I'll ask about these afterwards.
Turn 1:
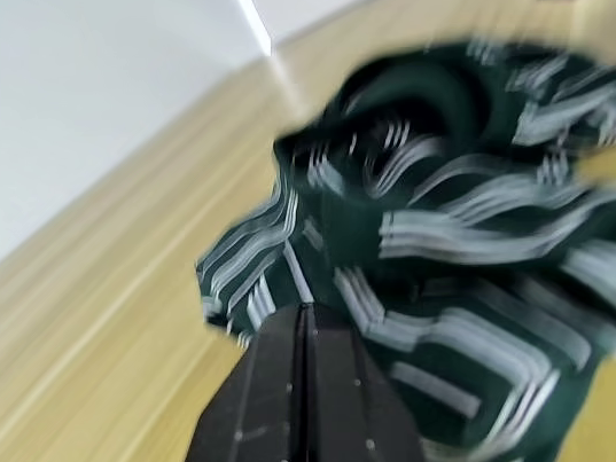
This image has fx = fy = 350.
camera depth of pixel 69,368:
21.4 centimetres.
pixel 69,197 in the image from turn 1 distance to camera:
58.0 centimetres.
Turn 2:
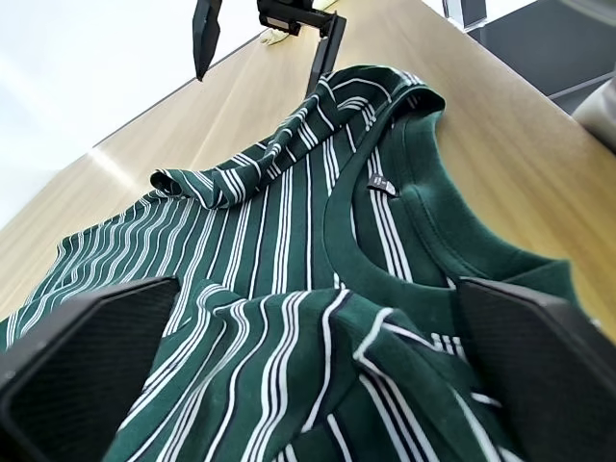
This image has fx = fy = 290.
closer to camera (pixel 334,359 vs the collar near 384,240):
Pixel 334,359.
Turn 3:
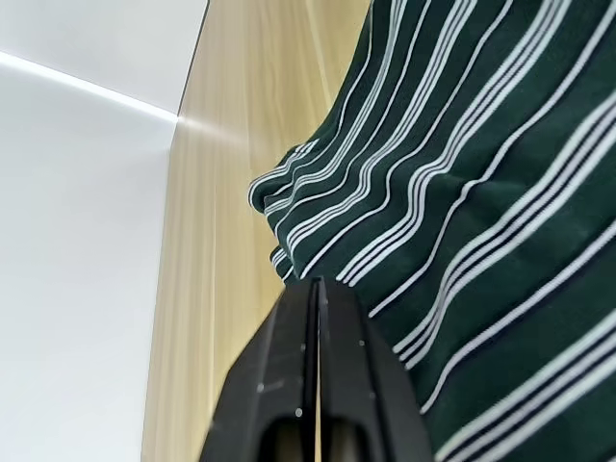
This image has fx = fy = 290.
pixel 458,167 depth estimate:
9.5 centimetres.
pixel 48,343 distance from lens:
54.4 centimetres.
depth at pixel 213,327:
32.4 centimetres.
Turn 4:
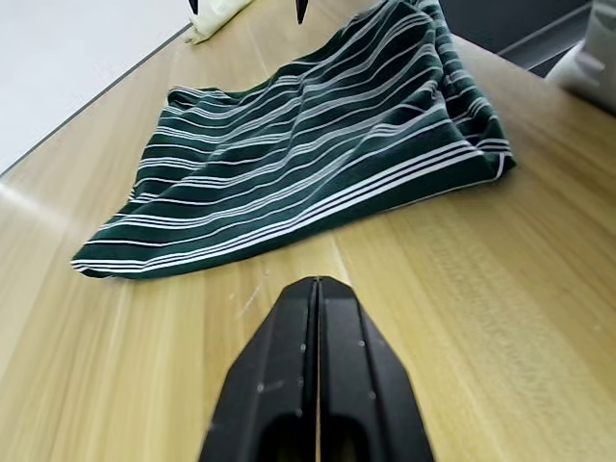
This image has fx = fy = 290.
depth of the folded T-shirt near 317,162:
19.8 centimetres.
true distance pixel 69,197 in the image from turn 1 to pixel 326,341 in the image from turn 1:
65.3 centimetres.
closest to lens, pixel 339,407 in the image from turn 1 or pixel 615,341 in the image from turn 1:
Pixel 339,407 in the image from turn 1.
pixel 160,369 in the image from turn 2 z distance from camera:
14.8 centimetres.
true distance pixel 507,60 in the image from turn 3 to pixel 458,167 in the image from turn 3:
4.4 centimetres.
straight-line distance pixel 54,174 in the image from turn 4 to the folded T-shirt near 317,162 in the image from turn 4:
56.4 centimetres.
